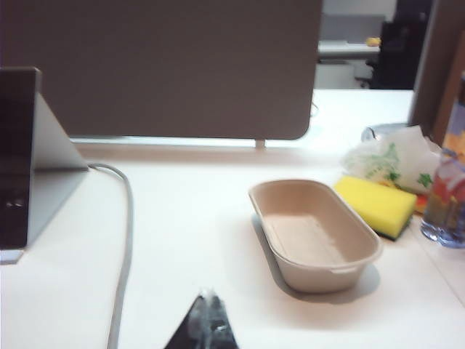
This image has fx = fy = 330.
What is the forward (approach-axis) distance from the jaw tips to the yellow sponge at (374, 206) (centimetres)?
27.5 centimetres
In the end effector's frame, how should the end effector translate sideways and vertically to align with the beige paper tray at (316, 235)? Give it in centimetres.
10.3 centimetres right and 19.9 centimetres down
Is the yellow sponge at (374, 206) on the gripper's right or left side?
right
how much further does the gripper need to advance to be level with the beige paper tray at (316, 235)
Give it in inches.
9.8 inches
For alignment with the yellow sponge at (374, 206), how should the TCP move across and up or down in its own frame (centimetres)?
17.6 centimetres right and 17.1 centimetres down
